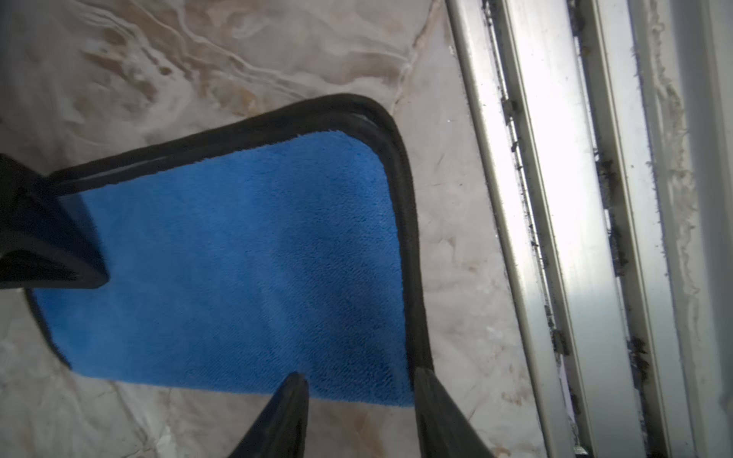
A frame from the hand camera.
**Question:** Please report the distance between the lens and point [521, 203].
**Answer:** 11.9 centimeters.

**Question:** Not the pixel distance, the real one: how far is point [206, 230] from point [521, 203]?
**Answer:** 17.2 centimeters.

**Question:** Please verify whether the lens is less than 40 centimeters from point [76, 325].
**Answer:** Yes.

